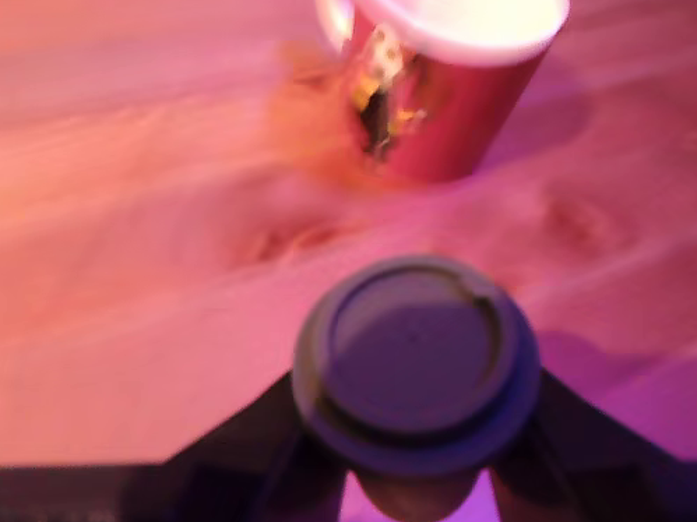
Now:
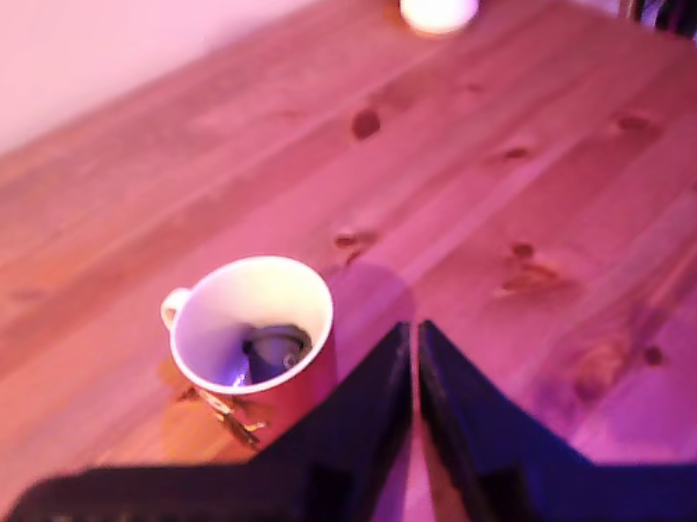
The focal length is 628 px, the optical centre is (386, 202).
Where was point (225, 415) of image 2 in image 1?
[383, 83]
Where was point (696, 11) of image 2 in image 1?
out of view
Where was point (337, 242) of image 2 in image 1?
hidden
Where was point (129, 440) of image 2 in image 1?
[227, 96]
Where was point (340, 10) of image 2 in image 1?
out of view
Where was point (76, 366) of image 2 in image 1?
[184, 4]
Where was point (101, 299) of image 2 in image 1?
out of view
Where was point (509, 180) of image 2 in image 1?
out of view
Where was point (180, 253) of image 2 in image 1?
out of view
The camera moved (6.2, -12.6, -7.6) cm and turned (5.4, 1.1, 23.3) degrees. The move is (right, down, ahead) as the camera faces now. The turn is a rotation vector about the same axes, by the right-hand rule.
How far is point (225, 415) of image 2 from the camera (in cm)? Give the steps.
Match in image 1: (383, 83)
Lens distortion: small
With the camera's turn undone = (383, 83) rotated by (-5.4, -1.1, -23.3) degrees = (337, 155)
Parallax in y = 155 - 415 = -260 px
Pixels from centre = 155 - 202 = -47 px
Depth = (focal length * move down - pixels from centre * move ahead) / parallax = (628 * (-12.6) - (-47) * (-7.6)) / (-260) = (-7912.8 - 357.2) / (-260) = -8270 / (-260) = 31.8 cm
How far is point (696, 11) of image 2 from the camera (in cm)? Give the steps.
Match in image 1: out of view, so can't triangulate
Estimated depth: about 120.7 cm
